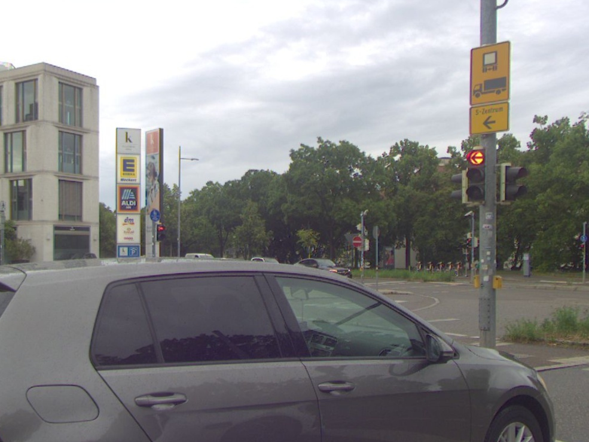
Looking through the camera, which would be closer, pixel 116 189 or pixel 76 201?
pixel 116 189

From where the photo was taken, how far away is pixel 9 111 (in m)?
47.1

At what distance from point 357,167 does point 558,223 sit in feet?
63.2

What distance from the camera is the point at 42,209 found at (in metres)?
45.5

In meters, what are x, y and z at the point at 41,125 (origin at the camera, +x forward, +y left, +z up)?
(45.70, 20.54, 7.52)

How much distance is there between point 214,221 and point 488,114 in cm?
6603

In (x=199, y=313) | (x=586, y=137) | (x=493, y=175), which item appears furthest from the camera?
(x=493, y=175)

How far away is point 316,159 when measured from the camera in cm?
6272

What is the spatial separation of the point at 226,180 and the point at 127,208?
37747mm

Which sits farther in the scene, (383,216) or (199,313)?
(383,216)

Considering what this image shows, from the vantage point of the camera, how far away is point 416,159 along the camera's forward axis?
77.4 m

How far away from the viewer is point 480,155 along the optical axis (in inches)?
2379

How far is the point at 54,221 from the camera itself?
46.6 metres

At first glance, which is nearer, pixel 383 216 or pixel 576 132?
pixel 576 132

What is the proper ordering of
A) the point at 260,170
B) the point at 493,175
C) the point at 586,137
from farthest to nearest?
the point at 260,170, the point at 493,175, the point at 586,137

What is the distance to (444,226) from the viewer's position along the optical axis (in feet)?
194

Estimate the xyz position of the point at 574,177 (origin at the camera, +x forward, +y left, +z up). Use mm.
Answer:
(51194, -21816, 3184)

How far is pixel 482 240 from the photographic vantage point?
184 ft

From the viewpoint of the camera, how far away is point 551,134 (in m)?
62.5

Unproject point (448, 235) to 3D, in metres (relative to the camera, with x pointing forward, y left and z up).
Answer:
(59.75, -14.49, -1.38)

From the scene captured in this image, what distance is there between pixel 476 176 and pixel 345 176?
1231 centimetres

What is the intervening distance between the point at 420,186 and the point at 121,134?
3691cm

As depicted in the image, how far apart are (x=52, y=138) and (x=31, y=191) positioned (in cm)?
459
